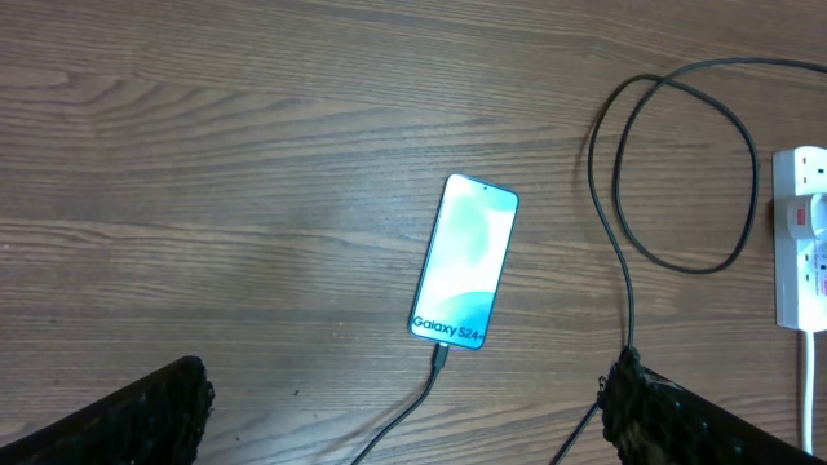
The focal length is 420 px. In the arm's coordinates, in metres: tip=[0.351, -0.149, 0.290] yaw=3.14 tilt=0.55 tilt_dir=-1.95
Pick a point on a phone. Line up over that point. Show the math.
Phone: at (478, 208)
Spot straight below the gripper: (340, 285)
Error right in the picture ≈ 0.129 m
Error up in the picture ≈ 0.074 m
Picture right, in the arm's axes = (cos(yaw), sin(yaw)) = (cos(3.14), sin(3.14)) = (-1.000, 0.002)
Picture up, in the arm's axes = (-sin(yaw), cos(yaw)) = (-0.002, -1.000)
Move = error right × picture right + error up × picture up = 0.129 × (-1.000, 0.002) + 0.074 × (-0.002, -1.000) = (-0.129, -0.074) m
Goal = tip + move = (0.351, -0.149) + (-0.129, -0.074) = (0.222, -0.223) m
Length of the move = √((-0.129)² + (-0.074)²) = 0.149 m
Lined up before the move (within 0.02 m)? 0.149 ≥ 0.02, so no
